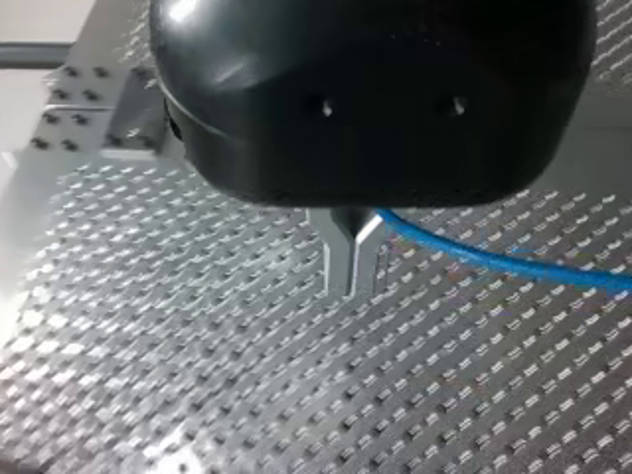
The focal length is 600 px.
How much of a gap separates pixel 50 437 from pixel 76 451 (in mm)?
22

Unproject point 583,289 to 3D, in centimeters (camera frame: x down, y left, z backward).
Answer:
(3.5, -18.0, -40.9)

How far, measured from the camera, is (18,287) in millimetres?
461

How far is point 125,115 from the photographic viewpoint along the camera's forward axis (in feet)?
1.762

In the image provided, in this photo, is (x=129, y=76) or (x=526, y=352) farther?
(x=129, y=76)

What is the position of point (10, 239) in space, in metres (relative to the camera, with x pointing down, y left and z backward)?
(0.002, 0.248, -0.485)

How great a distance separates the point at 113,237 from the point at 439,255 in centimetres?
25.4

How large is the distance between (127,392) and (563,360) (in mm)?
289

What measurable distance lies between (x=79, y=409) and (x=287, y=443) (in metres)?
0.146

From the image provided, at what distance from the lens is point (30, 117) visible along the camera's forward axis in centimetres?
59.1

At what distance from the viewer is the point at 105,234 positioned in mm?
479

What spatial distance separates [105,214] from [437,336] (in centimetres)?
28.1

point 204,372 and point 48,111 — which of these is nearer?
point 204,372

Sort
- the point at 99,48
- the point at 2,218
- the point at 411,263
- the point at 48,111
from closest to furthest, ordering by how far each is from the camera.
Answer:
the point at 411,263 < the point at 2,218 < the point at 48,111 < the point at 99,48

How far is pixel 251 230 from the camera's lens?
46.4cm

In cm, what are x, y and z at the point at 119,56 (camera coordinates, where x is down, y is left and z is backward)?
(-17.6, 19.1, -58.8)

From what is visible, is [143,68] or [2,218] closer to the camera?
[2,218]

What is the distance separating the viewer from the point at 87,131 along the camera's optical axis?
53.9 cm

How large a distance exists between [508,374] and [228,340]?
0.188 meters

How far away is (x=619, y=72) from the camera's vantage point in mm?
508

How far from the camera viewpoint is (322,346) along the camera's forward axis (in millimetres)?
407

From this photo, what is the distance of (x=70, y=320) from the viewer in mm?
439

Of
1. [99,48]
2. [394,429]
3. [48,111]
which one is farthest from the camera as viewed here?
[99,48]
